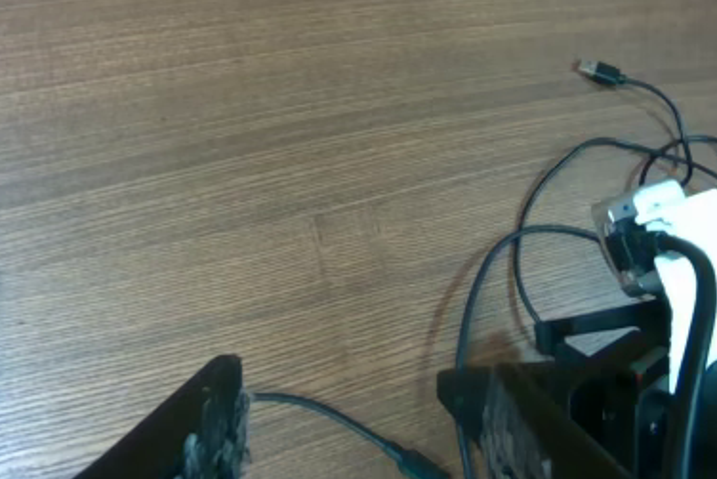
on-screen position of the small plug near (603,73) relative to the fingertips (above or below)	above
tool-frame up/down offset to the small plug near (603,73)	6 centimeters down
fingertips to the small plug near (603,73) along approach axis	37 centimeters
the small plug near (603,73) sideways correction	17 centimeters right
